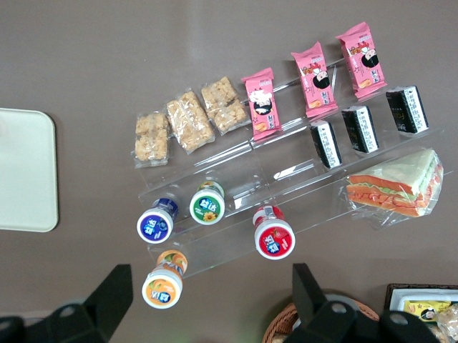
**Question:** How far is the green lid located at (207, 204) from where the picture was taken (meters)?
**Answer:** 0.436 m, roughly.

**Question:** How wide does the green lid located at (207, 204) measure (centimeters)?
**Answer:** Probably around 5.5 cm.

